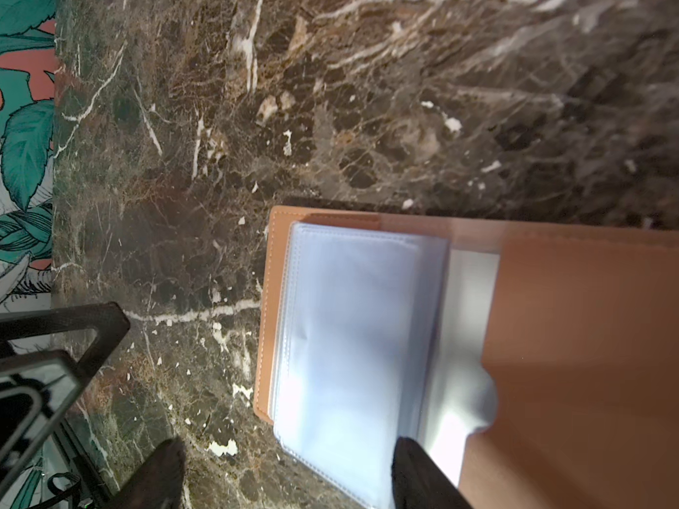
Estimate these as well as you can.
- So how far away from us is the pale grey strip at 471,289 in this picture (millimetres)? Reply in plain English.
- Approximately 119 mm.
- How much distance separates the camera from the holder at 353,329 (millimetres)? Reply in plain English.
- Around 135 mm.
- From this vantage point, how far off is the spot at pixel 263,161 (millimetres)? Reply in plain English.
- Roughly 180 mm from the viewpoint.
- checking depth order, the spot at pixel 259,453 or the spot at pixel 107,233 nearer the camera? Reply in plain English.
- Closer: the spot at pixel 259,453
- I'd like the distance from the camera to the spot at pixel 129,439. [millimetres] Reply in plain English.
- 280 mm, roughly.
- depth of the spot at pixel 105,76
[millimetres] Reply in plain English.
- 323 mm from the camera.
